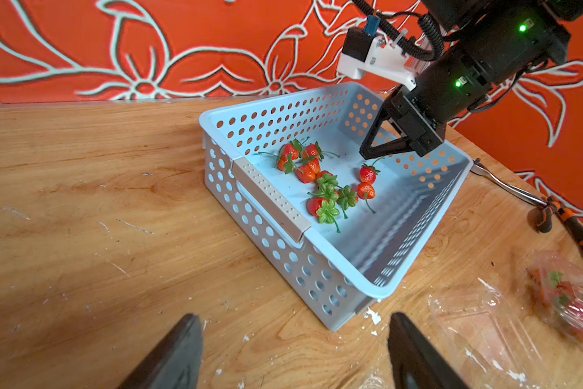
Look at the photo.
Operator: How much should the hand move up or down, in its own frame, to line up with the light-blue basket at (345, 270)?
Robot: Down by 44 mm.
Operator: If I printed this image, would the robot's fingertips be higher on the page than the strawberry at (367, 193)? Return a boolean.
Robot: False.
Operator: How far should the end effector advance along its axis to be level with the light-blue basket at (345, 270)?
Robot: 68 mm.
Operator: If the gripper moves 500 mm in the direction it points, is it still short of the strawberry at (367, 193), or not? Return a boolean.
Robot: False
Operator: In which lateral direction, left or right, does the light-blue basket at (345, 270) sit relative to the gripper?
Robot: Right.
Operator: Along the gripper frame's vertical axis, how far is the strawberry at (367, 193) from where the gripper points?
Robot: Down by 96 mm.
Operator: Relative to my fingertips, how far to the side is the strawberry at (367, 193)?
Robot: Right by 96 mm.
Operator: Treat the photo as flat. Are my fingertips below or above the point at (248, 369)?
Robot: Above.
